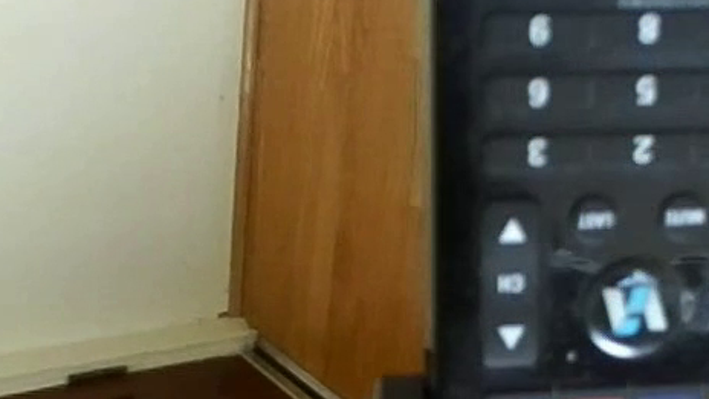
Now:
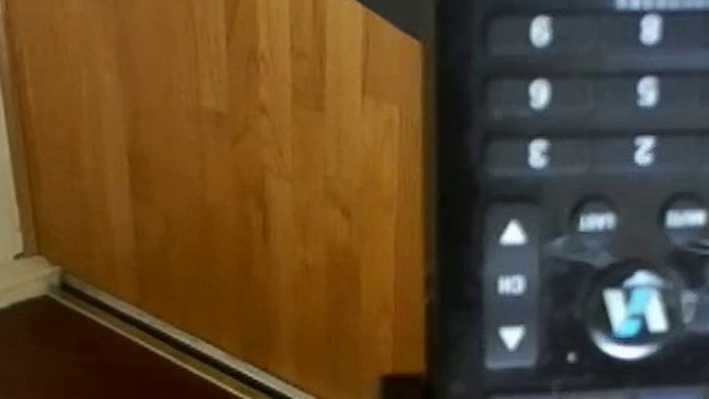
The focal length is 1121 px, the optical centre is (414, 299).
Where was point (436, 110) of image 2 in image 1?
moved
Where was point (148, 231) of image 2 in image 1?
[342, 311]
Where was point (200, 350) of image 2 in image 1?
out of view
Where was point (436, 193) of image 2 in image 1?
moved
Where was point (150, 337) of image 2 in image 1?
out of view
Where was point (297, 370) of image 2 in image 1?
out of view
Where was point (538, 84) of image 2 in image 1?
moved
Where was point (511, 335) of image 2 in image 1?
moved
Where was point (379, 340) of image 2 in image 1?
out of view
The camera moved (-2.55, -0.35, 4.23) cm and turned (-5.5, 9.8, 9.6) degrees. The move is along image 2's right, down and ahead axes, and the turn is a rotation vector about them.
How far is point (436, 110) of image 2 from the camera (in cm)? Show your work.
Same point in image 1: it moved, so can't triangulate
Depth ≈ 14.5 cm
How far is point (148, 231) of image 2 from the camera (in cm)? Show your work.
Same point in image 1: (342, 311)
Lens distortion: small
Without the rotation = (342, 311) rotated by (5.5, -9.8, -9.6) degrees = (140, 231)
Disparity in x = 140 − 148 = -8 px, too small to triangulate
Depth ≈ 177.7 cm
